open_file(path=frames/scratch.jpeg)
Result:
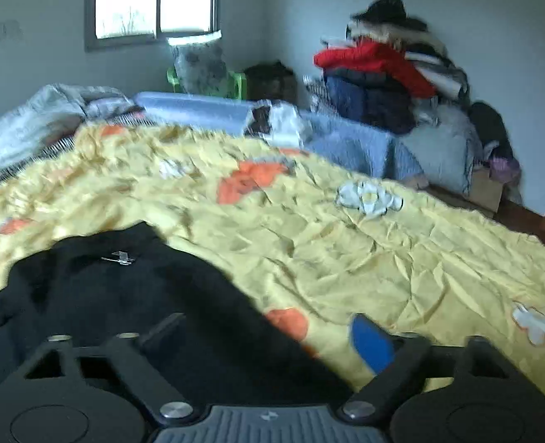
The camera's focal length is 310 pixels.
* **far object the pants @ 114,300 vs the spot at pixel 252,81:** spot at pixel 252,81
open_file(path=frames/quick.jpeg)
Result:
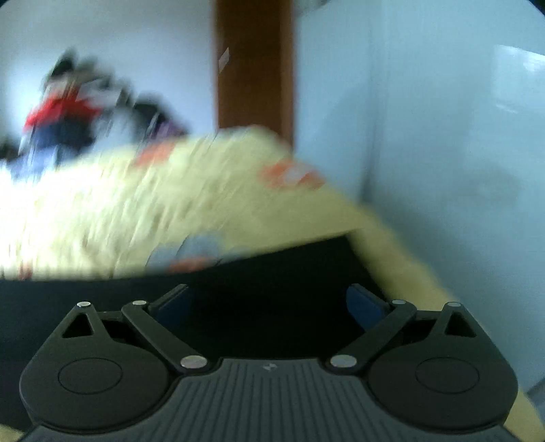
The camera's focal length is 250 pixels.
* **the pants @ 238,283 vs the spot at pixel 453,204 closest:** pants @ 238,283
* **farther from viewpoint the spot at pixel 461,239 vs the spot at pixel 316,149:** spot at pixel 316,149
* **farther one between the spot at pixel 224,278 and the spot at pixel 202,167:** spot at pixel 202,167
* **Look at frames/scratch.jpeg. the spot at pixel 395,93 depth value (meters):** 1.48
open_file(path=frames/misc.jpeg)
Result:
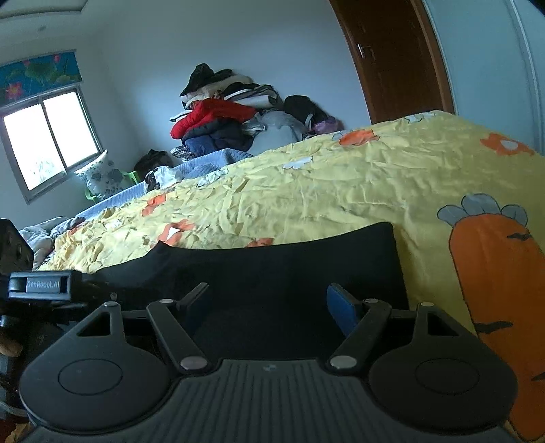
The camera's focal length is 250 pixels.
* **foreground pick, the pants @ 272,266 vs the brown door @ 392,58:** pants
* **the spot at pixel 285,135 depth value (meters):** 1.87
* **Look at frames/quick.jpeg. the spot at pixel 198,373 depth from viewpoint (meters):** 0.05
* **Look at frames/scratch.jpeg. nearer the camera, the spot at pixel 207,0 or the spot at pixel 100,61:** spot at pixel 100,61
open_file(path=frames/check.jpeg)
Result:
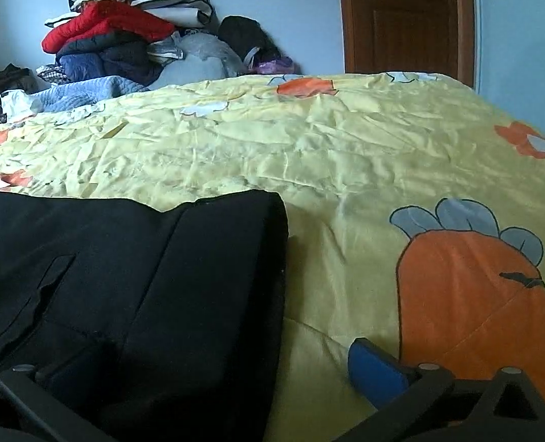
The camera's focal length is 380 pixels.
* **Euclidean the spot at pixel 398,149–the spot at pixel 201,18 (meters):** 1.99
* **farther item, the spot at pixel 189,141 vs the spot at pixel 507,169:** spot at pixel 189,141
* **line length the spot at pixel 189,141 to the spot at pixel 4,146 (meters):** 0.39
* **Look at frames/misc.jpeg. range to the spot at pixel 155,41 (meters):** 2.09
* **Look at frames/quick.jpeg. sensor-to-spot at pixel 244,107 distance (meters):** 2.25
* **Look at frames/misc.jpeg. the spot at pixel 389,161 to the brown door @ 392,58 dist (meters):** 2.22
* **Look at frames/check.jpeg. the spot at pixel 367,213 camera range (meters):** 0.23
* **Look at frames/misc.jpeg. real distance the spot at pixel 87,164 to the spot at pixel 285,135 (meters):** 2.12
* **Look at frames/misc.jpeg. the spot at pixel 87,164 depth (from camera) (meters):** 2.18
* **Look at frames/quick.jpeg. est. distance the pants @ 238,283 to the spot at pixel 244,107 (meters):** 2.42
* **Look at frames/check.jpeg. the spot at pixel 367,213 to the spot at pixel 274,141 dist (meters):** 0.15
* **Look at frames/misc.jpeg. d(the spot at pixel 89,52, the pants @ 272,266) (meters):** 3.76
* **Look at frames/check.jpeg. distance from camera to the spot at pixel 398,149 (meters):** 0.32
